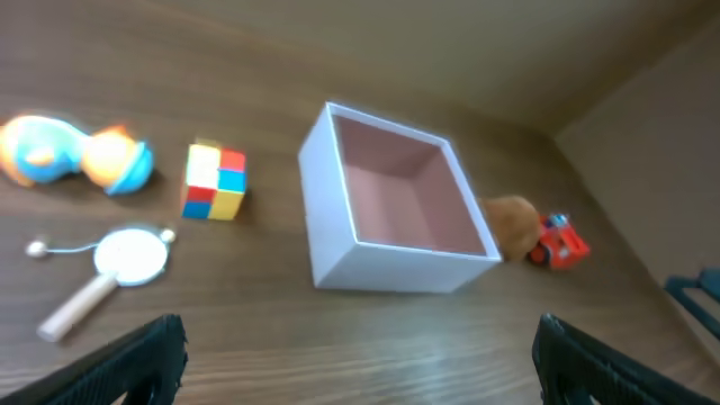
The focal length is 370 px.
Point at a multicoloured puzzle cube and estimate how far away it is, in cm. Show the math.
Position in the image: (214, 192)
Edges: (211, 218), (219, 146)
Apparent span = sqrt((219 - 211)^2 + (218 - 146)^2) = 72 px
Real span: about 7.0 cm
Distance from the camera = focal length * real span / apparent span = 370 * 7.0 / 72 = 36.0 cm
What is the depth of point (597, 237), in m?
0.784
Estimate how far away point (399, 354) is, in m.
0.373
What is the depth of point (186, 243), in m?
0.334
